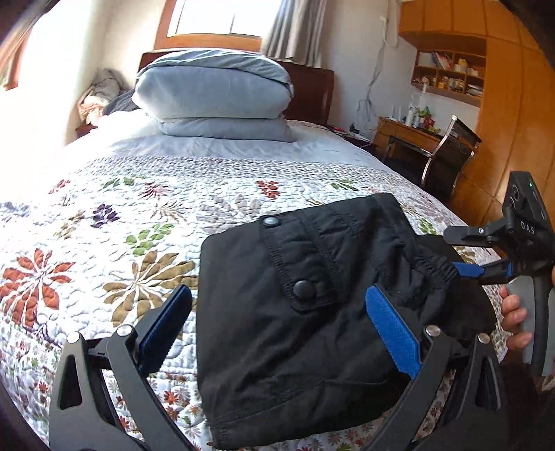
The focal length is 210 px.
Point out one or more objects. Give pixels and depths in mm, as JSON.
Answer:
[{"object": "black pants", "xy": [312, 312], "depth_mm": 154}, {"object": "folded pale blue duvet", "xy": [215, 90], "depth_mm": 743}, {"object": "floral quilt", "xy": [121, 226], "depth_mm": 301}]

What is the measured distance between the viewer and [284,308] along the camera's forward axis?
15.6cm

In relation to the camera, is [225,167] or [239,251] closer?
[239,251]

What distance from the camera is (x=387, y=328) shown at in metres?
0.083

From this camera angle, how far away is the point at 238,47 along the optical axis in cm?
137.2

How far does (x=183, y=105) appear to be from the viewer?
0.737 metres

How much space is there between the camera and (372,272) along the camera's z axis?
184 mm

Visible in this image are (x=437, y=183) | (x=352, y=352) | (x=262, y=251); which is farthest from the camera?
(x=437, y=183)

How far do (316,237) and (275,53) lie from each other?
197.1 cm

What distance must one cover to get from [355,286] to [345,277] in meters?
0.013

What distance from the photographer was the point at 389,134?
1996mm

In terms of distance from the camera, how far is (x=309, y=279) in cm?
17.5

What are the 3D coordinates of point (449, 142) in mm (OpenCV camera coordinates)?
(1096, -548, 951)

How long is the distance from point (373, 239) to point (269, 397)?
0.177 m

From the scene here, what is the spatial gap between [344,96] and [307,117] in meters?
0.557

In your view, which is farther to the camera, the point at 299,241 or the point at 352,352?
the point at 299,241

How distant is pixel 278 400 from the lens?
0.099 m

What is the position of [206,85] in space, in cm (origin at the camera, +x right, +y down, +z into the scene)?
(-30.7, -60.8, 72.1)
